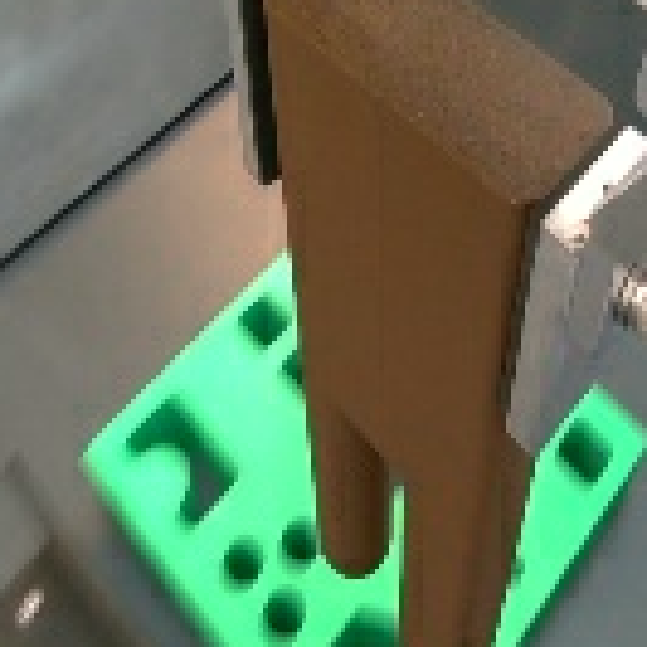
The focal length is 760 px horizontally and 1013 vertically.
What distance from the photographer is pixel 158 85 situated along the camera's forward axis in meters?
0.623

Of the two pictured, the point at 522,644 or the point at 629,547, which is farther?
the point at 629,547

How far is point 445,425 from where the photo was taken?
14.3 centimetres

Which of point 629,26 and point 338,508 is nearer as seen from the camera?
point 338,508

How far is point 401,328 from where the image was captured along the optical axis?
14.1cm

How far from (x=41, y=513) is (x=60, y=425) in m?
0.102

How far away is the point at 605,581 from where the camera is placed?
0.434 metres

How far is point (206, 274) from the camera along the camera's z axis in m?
0.558

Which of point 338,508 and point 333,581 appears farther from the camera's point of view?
point 333,581

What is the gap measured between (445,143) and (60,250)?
19.93 inches

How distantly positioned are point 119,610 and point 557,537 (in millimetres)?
228

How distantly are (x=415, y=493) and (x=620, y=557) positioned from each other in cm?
32.7

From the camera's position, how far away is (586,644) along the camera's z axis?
0.417m

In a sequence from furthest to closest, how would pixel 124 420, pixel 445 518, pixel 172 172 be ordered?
pixel 172 172, pixel 124 420, pixel 445 518

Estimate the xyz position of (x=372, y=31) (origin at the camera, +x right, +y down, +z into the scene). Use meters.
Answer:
(0.008, -0.036, 0.128)

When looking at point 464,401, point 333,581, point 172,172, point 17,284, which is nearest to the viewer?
point 464,401

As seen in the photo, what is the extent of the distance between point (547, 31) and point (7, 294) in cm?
42.1

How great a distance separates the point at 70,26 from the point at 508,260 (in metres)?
0.554

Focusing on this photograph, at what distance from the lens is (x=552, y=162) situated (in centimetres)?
10.9

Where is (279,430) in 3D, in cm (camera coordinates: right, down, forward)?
(-2.4, 4.6, 43.5)

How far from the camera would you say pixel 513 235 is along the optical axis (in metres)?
0.109

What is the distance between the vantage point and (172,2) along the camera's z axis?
24.92 inches

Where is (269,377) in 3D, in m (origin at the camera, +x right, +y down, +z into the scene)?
(-0.031, 0.024, 0.452)
